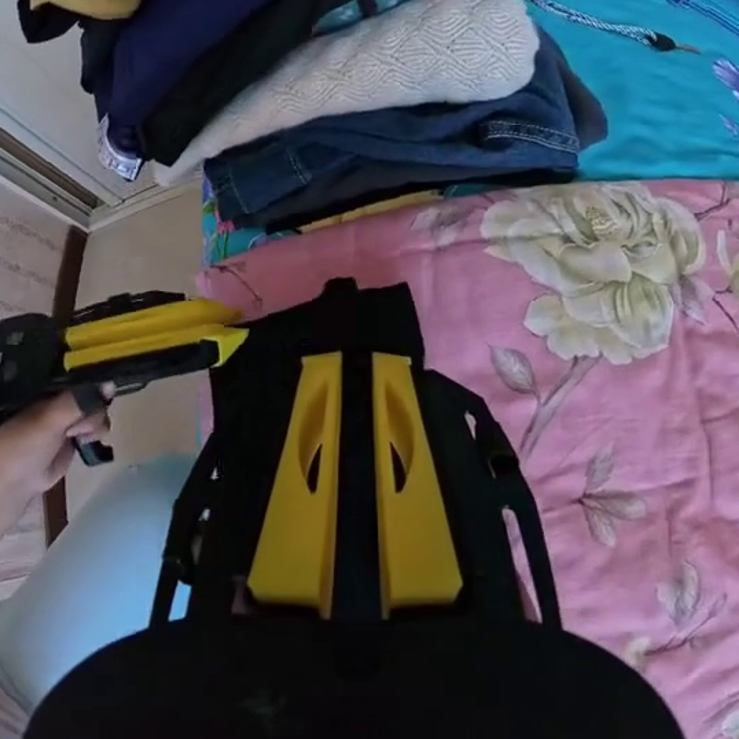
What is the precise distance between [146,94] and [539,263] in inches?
12.82

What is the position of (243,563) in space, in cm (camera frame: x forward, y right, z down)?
(6.3, -2.3, 3.5)

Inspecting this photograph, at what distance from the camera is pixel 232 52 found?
19.5 cm

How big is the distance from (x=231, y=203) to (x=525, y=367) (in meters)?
0.303

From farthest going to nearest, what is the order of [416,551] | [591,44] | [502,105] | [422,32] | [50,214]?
[50,214] → [591,44] → [502,105] → [422,32] → [416,551]

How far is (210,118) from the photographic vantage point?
0.248 m

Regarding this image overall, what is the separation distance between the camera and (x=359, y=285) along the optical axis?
324 millimetres

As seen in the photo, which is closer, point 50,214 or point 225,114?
point 225,114

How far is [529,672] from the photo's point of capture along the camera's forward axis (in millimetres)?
42

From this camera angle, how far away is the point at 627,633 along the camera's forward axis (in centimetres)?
23.4

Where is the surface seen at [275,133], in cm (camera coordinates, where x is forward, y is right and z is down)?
(29.6, -8.2, -20.7)

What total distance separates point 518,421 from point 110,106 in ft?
1.262

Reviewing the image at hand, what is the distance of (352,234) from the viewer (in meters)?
0.336

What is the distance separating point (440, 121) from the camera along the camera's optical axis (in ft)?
0.878

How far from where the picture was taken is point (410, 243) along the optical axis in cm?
32.1

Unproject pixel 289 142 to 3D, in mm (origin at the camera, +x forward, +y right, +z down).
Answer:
(300, -70, -200)

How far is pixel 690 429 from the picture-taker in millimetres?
256

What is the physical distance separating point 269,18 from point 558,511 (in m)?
0.400

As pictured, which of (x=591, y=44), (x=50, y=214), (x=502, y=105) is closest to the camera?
(x=502, y=105)

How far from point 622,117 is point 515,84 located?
188 mm

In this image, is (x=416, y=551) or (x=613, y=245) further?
(x=613, y=245)

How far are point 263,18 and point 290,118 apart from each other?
3.35 inches
